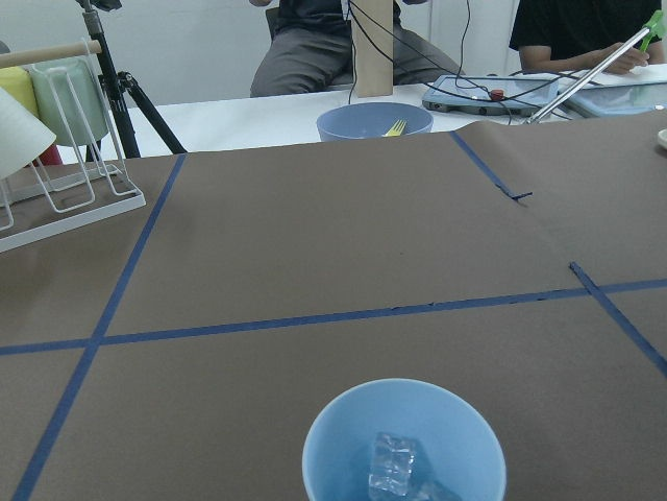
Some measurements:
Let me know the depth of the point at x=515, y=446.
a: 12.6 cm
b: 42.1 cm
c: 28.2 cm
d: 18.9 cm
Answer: c
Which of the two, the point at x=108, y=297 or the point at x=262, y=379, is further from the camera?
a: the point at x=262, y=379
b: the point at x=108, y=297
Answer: b
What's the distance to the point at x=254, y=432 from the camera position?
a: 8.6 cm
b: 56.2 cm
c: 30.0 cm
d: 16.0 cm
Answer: c
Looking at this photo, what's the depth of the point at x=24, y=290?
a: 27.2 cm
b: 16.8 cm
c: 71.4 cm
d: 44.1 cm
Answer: d
